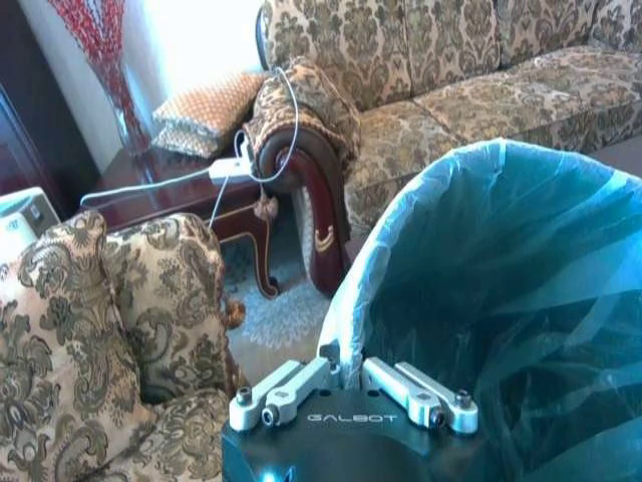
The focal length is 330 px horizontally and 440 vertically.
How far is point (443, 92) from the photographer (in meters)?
1.712

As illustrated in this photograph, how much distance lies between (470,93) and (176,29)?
1600 millimetres

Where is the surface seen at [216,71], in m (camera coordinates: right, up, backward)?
(-0.647, 0.754, -1.900)

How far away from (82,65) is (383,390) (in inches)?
89.22

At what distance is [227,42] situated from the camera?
1.853 metres

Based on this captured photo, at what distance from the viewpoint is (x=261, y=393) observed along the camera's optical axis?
14.8 centimetres

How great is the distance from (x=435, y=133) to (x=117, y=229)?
1343 mm

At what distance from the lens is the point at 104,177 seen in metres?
1.641

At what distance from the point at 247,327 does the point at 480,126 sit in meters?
1.233

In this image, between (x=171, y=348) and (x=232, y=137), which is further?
(x=232, y=137)

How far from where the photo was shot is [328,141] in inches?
51.47

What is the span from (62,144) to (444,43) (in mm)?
2102

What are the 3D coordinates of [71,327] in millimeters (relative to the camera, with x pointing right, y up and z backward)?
(-520, -131, -655)

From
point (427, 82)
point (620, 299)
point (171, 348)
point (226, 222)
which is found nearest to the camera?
point (620, 299)

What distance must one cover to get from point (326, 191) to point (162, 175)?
81.0cm

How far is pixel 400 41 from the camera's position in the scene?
1712mm

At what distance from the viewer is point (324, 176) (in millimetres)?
1301

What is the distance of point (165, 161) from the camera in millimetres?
1617

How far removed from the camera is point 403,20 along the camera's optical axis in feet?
5.569

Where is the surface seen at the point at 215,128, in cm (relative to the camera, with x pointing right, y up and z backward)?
(-49.5, 38.4, -144.4)

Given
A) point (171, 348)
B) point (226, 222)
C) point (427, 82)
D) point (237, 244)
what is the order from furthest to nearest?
1. point (427, 82)
2. point (237, 244)
3. point (226, 222)
4. point (171, 348)

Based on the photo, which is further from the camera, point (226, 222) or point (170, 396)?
point (226, 222)
